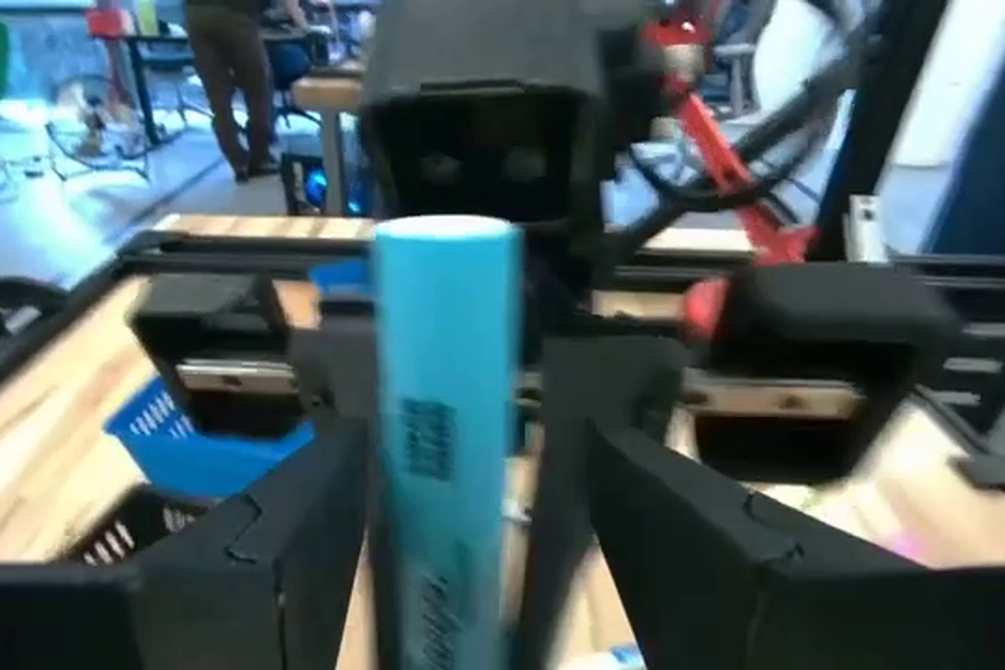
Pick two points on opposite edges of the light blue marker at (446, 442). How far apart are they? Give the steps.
Physical size ≈ 1.9 cm
Opposite edges: (382, 442), (512, 442)
Size in pixels = 512 - 382 = 130 px
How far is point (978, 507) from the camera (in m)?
0.37
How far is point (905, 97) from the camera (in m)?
0.49
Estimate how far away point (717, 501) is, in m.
0.07
